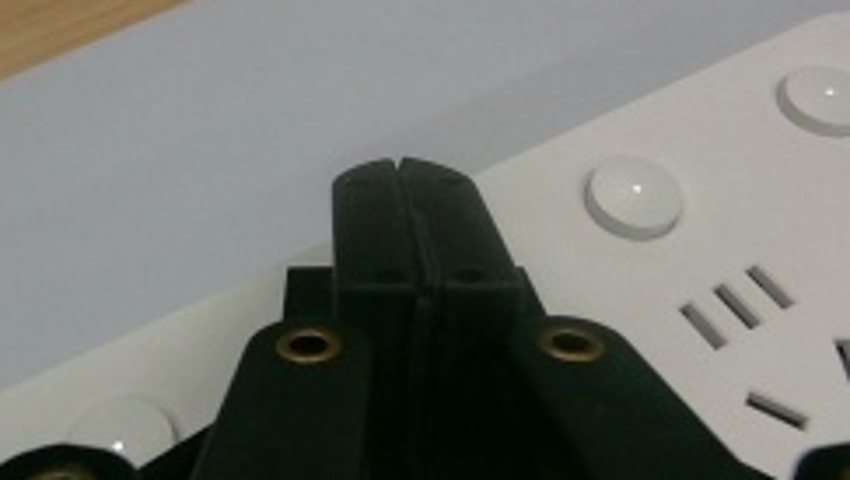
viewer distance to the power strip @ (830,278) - 111 mm
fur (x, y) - Not in view
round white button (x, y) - (631,194)
